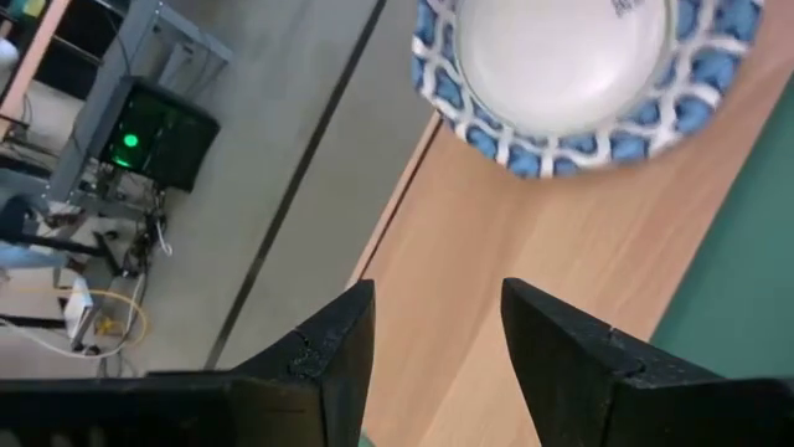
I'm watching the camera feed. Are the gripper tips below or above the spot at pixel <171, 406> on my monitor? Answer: The gripper tips appear above the spot at pixel <171, 406> in the frame.
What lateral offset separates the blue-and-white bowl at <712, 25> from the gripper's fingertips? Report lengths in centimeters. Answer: Best guess: 15.6 cm to the right.
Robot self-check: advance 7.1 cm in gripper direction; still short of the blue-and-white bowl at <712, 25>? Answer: Yes
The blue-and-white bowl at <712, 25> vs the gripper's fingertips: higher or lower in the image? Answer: The blue-and-white bowl at <712, 25> is higher in the image.
